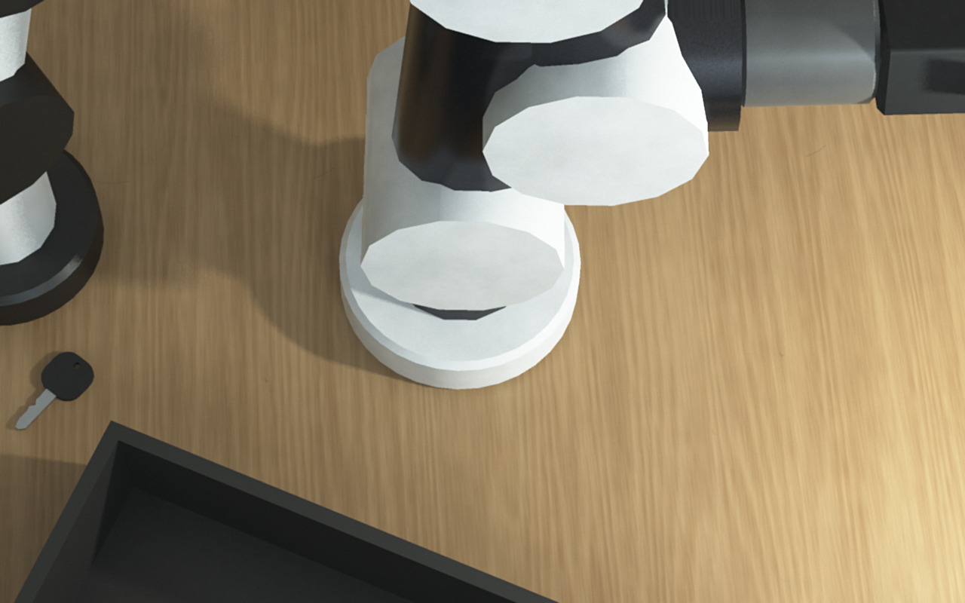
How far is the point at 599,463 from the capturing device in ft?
4.24

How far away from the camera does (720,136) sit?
4.561 feet

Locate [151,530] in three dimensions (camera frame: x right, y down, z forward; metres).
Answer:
(-0.188, 0.130, 1.265)

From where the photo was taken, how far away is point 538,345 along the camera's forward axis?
4.237ft

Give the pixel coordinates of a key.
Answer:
(59, 384)

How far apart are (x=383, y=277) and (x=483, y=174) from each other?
101 millimetres

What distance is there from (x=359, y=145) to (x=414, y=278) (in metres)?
0.20

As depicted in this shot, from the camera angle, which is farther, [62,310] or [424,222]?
[62,310]

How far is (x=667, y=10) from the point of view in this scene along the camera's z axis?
3.471 feet

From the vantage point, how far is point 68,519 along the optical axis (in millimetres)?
1190

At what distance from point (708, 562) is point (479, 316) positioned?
0.632ft

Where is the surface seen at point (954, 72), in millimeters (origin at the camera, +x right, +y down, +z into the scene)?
(225, -109, 1062)

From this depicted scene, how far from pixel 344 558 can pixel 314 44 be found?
355mm

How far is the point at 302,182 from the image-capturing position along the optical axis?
1367 mm

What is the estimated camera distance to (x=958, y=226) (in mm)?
1367

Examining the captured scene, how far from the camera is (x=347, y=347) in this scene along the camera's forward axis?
1.32 m

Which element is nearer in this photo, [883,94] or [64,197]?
[883,94]

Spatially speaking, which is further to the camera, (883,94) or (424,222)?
(424,222)
